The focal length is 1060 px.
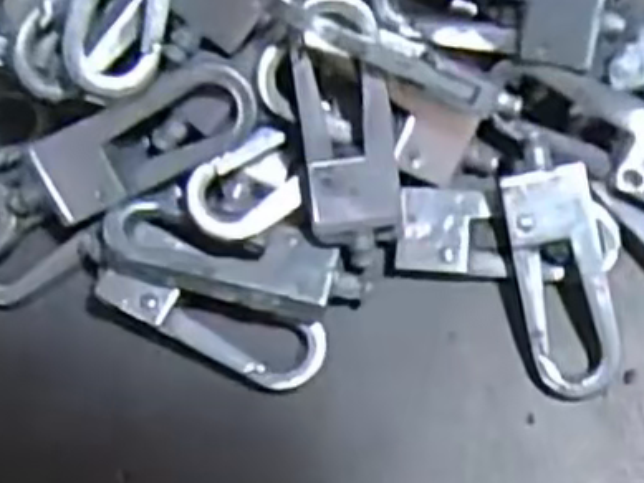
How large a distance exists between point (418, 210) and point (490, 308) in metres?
0.021

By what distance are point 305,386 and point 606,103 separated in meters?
0.070

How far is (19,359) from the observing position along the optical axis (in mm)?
190

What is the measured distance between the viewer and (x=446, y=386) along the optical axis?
0.588ft

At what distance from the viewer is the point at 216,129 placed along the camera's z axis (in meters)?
0.180

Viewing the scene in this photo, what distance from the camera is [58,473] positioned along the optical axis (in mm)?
184

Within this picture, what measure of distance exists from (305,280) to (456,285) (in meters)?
0.027

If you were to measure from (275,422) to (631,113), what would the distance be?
0.262 ft

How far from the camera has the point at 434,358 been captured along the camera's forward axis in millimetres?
180

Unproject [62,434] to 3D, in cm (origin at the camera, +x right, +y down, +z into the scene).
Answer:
(-4.3, 3.2, 18.5)

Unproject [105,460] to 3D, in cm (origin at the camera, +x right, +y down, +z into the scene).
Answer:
(-3.6, 3.7, 18.3)

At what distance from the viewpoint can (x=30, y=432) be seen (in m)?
0.186

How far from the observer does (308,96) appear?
173 mm

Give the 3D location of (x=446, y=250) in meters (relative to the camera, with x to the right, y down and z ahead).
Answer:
(0.021, 0.002, 0.179)

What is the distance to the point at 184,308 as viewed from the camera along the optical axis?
17.9cm

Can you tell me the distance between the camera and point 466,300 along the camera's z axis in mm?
181

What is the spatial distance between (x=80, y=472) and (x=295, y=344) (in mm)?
42

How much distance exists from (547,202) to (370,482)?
0.179 ft
